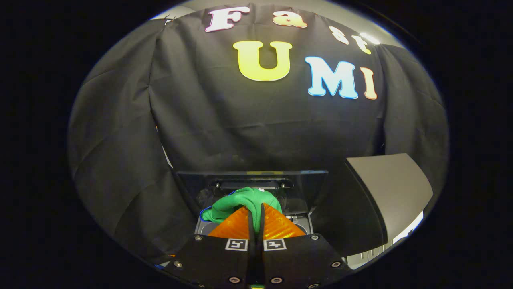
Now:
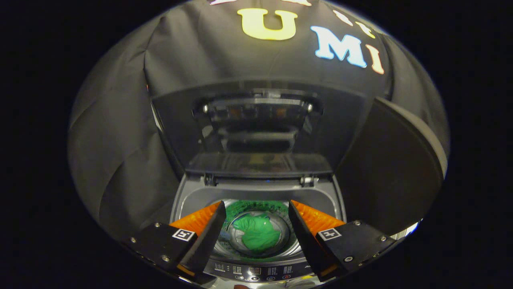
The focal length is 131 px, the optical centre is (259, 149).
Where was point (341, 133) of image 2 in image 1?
[310, 191]
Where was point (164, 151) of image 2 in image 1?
[175, 185]
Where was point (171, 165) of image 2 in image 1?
[182, 197]
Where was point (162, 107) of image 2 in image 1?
[172, 148]
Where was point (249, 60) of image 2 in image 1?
[247, 107]
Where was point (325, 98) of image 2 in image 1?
[294, 175]
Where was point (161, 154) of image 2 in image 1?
[173, 188]
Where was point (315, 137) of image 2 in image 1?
[290, 195]
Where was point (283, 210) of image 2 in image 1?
hidden
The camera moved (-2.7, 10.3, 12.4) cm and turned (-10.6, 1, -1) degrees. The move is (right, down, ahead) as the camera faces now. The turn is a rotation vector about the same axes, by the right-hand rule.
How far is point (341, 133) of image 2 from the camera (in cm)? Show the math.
In image 1: (310, 191)
Lens distortion: too large to triangulate
Depth by eye ≈ 20.9 cm
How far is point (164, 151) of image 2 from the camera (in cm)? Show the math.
In image 1: (175, 185)
Lens distortion: too large to triangulate
Depth by eye ≈ 54.0 cm
